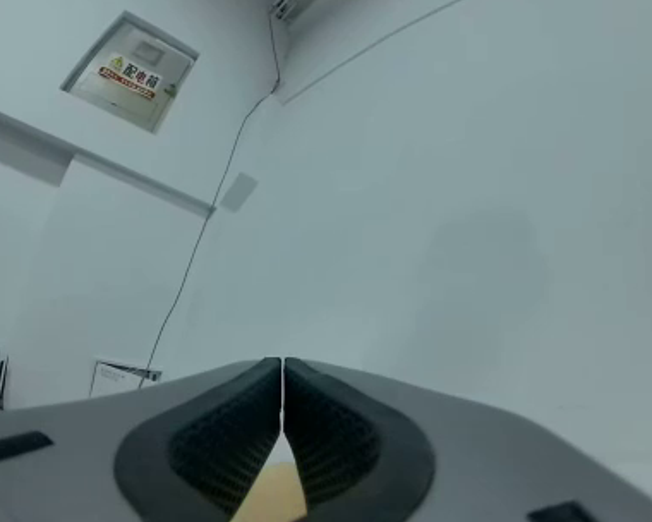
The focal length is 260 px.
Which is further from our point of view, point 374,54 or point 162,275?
point 162,275

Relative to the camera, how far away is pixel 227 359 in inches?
35.98

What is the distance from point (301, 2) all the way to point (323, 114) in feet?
4.04

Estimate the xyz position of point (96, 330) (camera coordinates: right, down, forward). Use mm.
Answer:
(-926, 322, 820)

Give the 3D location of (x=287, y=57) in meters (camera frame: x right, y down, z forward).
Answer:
(-0.217, -1.352, 1.405)

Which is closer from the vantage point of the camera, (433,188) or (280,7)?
(433,188)

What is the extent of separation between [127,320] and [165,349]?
22.4 cm

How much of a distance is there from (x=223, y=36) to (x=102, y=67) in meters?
0.74

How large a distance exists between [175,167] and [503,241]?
46.93 inches

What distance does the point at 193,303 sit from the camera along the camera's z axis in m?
1.13

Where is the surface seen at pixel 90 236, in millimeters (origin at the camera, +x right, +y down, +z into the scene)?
(-944, -75, 787)

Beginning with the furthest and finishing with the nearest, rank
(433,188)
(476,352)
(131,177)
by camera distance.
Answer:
(131,177)
(433,188)
(476,352)

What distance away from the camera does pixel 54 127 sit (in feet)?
1.95

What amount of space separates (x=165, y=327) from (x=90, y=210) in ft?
2.02

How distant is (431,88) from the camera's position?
0.62m

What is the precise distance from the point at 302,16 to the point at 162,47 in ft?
3.41

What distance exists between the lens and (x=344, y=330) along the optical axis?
633mm

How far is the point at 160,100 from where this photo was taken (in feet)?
3.04

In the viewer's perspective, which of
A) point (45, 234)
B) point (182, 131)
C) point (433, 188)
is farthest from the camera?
point (182, 131)

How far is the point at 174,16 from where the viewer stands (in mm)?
883

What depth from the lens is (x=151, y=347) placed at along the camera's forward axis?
39.13 inches

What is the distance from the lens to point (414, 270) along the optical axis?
554mm

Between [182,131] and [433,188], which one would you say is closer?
[433,188]
